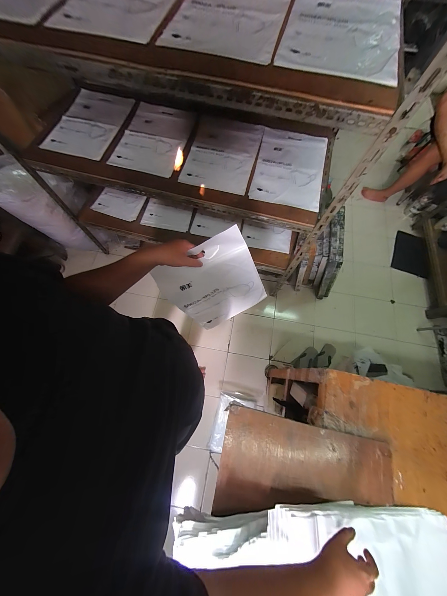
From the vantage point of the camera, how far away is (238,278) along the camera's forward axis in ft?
2.194

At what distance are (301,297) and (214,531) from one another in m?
1.442

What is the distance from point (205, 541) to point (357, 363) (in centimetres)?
124.7

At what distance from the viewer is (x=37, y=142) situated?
101.8cm

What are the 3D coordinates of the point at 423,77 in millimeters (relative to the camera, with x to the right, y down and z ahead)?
(387, -427, 401)

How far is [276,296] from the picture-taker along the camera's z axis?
5.567 feet

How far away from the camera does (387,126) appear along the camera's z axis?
484mm

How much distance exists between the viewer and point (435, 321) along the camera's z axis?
61.64 inches

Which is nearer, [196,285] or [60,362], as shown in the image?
[60,362]

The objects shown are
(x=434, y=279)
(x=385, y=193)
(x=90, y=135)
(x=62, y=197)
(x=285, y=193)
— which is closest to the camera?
(x=285, y=193)

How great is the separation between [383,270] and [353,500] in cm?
174.5

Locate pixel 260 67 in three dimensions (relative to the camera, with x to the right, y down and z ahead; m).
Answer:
(0.094, -0.581, 0.522)

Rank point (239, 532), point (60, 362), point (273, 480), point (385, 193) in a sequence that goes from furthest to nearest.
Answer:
point (385, 193)
point (273, 480)
point (239, 532)
point (60, 362)

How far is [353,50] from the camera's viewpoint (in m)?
0.544

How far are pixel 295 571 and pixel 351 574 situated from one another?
0.393 feet

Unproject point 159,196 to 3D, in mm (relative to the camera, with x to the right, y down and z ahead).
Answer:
(-293, -466, 944)

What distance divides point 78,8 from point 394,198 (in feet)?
7.958

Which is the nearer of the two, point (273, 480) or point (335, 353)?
point (273, 480)

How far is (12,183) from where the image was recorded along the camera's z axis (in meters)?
1.107

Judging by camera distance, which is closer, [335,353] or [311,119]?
[311,119]

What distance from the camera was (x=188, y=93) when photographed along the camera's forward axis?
1.793 feet

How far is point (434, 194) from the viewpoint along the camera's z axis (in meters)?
1.784

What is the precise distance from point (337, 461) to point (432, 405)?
13.95 inches
